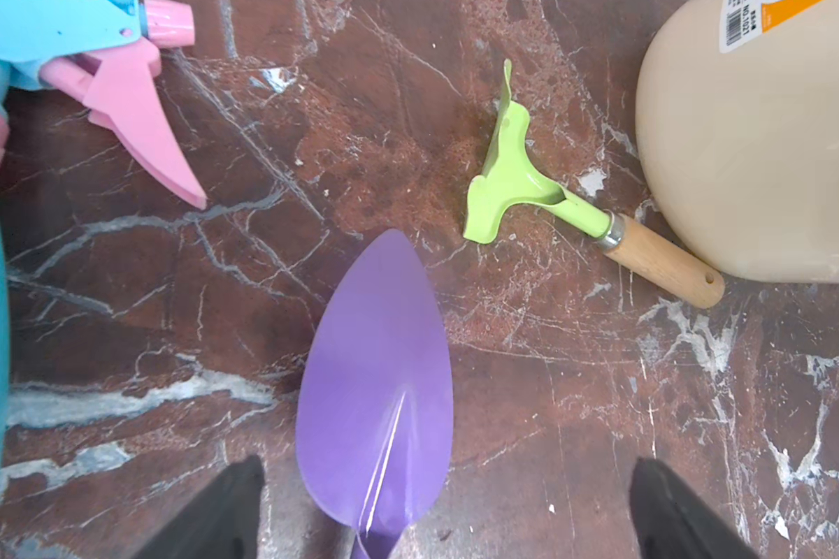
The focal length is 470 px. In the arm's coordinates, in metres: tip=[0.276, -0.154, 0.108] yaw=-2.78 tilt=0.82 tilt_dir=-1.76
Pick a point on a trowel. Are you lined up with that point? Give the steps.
Trowel: at (374, 383)
Where the gripper would land if lowered vertically: (340, 421)
Gap right in the picture ≈ 0.013 m
Gap up in the picture ≈ 0.010 m
Picture right, in the arm's axes = (cos(yaw), sin(yaw)) = (cos(-2.78), sin(-2.78)) = (-0.935, -0.354)
Picture up, in the arm's axes = (-sin(yaw), cos(yaw)) = (0.354, -0.935)
Move = gap right × picture right + gap up × picture up = 0.013 × (-0.935, -0.354) + 0.010 × (0.354, -0.935) = (-0.009, -0.014) m
Target = tip + move = (0.276, -0.154) + (-0.009, -0.014) = (0.267, -0.168) m
Distance to move = √((-0.009)² + (-0.014)²) = 0.017 m
Lined up (within 0.02 m)? 0.017 < 0.02, so yes
